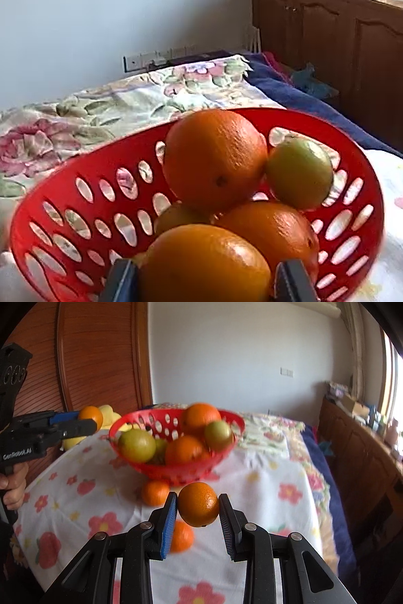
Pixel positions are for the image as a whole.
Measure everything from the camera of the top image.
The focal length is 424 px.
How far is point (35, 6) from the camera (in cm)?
173.4
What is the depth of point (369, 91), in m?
1.630
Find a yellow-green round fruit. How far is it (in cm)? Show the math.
Pixel: (300, 170)
Edge pixels: (267, 158), (332, 187)
Apparent size = sqrt((332 - 267)^2 + (187 - 158)^2) = 71 px
Physical size: about 5.0 cm
Distance from the camera = focal length * physical size / apparent size = 424 * 5.0 / 71 = 29.9 cm
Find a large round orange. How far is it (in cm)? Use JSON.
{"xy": [203, 284], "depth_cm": 10.5}
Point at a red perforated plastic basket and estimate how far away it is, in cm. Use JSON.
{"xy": [76, 215], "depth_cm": 30.8}
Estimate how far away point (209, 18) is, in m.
2.147
